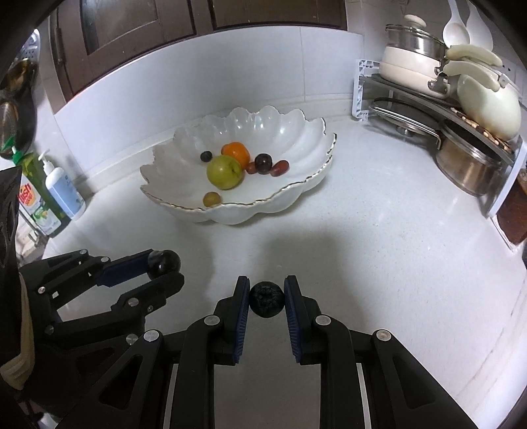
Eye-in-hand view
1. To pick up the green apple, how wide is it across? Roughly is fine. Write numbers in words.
fifty millimetres
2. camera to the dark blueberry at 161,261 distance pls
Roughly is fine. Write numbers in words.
one hundred thirty-six millimetres
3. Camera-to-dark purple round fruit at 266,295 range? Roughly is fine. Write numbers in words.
one hundred thirteen millimetres
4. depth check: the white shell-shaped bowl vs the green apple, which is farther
the white shell-shaped bowl
